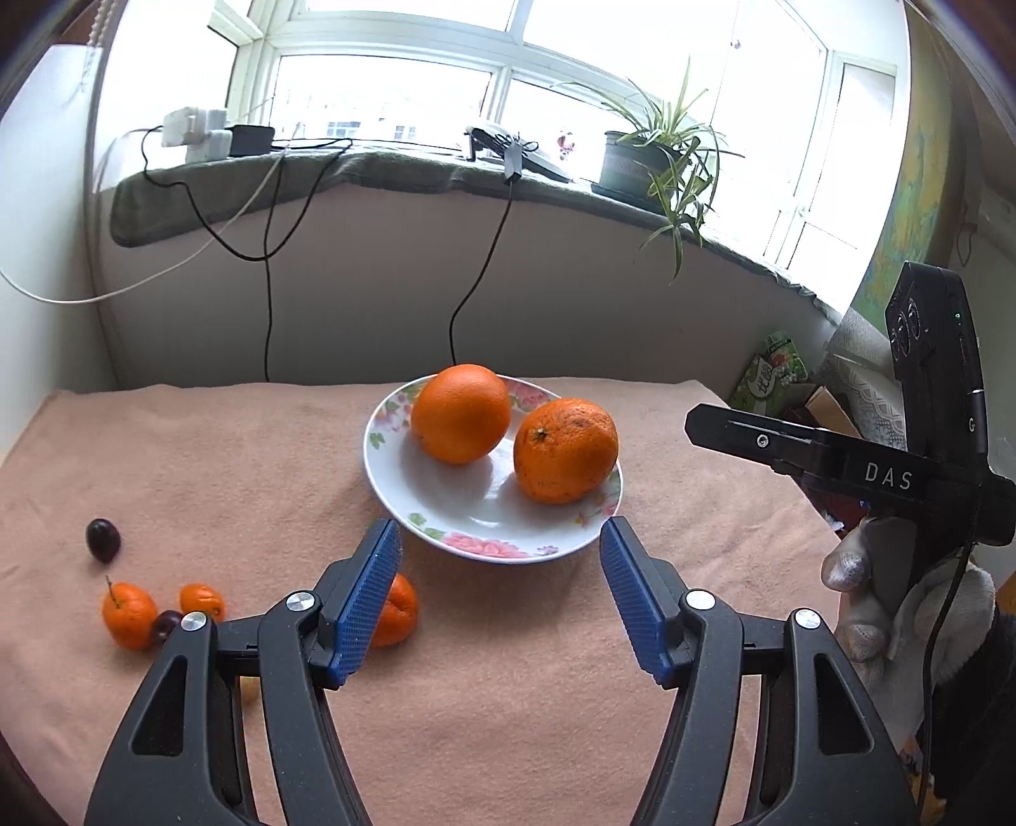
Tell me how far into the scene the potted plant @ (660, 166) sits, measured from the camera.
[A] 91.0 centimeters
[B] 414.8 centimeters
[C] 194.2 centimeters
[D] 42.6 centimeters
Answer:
[D]
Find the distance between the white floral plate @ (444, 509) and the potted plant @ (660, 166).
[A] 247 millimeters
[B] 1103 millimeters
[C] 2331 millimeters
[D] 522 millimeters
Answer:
[D]
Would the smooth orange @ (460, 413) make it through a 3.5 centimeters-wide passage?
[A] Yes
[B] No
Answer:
[B]
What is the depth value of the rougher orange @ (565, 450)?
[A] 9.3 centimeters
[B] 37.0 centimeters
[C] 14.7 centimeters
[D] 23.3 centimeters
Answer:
[D]
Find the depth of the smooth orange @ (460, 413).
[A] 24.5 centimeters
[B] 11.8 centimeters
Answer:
[A]
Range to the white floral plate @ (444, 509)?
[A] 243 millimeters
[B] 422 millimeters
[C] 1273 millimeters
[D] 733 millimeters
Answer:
[A]
